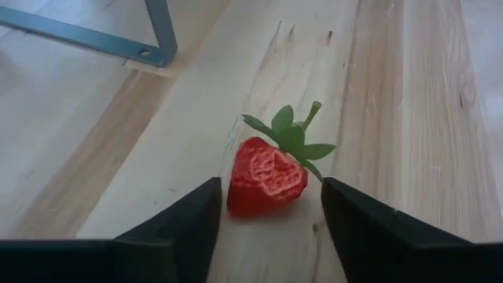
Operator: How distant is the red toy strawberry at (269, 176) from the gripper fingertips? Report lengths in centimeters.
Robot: About 1.3 cm.
